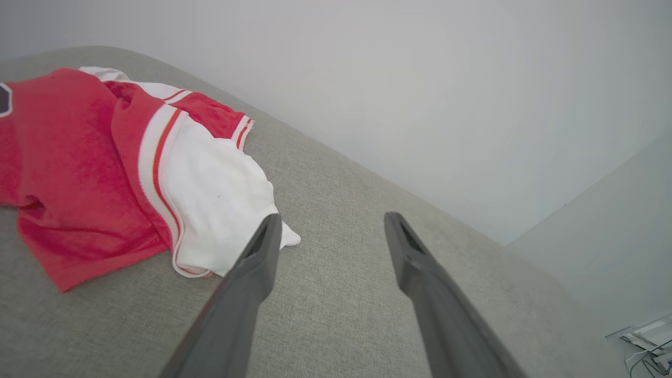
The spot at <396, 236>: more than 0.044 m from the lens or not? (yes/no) Yes.
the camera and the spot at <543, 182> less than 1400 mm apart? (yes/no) Yes.
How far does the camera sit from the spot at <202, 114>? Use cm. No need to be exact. About 30 cm from the camera.
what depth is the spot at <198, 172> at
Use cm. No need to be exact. It's roughly 19 cm from the lens.
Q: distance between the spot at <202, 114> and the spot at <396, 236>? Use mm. Close to 292 mm.
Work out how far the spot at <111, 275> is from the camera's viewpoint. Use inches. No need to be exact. Estimated at 6 in.
